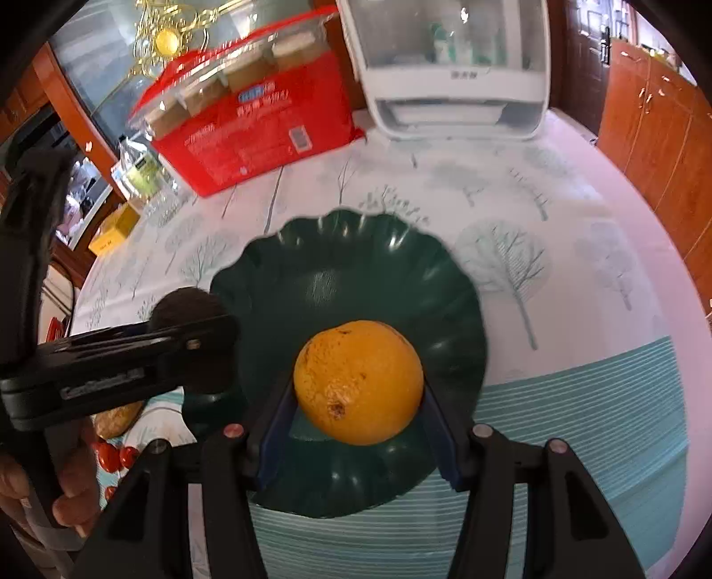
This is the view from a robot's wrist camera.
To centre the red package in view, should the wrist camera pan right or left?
left
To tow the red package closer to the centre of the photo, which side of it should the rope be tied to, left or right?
right
